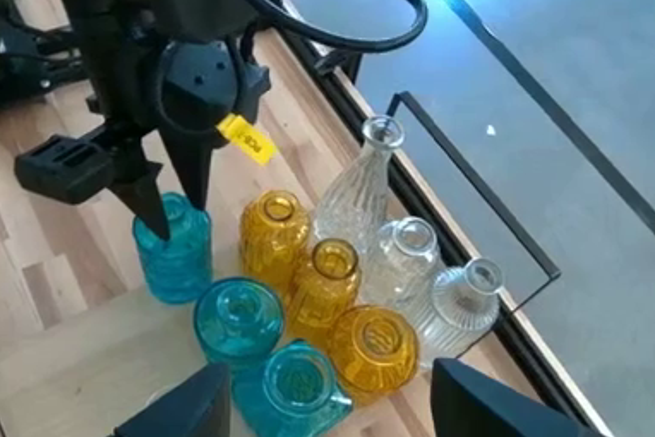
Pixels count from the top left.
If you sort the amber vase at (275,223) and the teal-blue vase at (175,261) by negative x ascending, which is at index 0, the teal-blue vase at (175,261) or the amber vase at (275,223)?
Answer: The amber vase.
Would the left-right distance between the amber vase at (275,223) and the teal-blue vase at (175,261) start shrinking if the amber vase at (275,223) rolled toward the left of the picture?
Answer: Yes.
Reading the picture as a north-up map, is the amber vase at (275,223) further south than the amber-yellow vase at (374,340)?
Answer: No.
